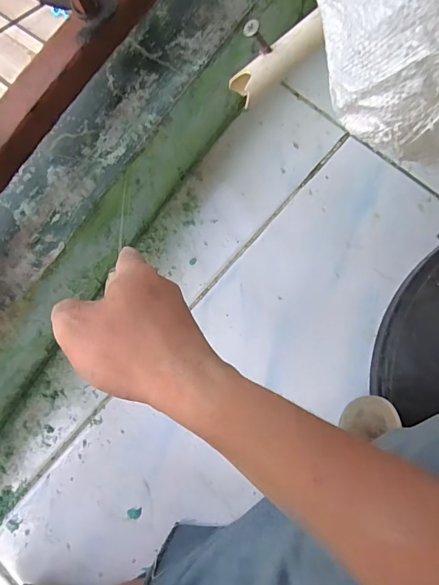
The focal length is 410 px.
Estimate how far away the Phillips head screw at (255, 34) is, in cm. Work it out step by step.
Edge pixels: (249, 20), (265, 54)
True span ≈ 2.4 cm
Apparent span = √((265 − 249)² + (54 − 20)²) = 38 px
Distance from the camera = focal length × true span / apparent span = 410 × 2.4 / 38 = 25.9 cm
